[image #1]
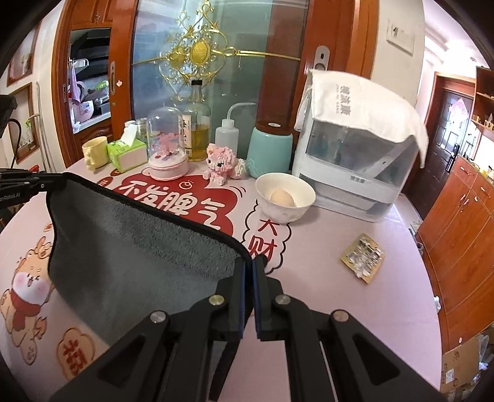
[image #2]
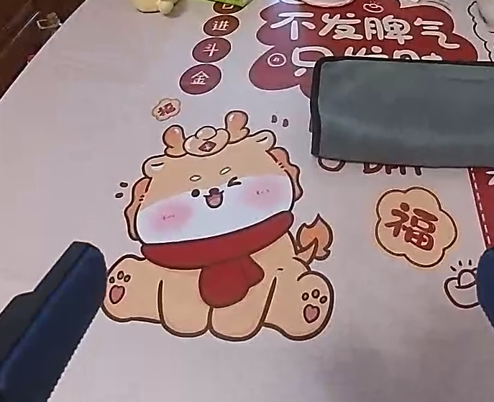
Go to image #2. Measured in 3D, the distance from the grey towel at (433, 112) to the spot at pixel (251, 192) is 23.3 cm.
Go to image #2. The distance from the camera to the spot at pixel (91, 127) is 53.8 cm.
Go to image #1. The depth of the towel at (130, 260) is 16.7 cm.
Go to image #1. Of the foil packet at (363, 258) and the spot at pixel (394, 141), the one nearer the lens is the spot at pixel (394, 141).
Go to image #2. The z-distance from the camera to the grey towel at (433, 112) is 47.9 cm.
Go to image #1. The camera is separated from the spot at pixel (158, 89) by 52.5 cm.
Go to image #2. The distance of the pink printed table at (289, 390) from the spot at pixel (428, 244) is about 18.6 cm.
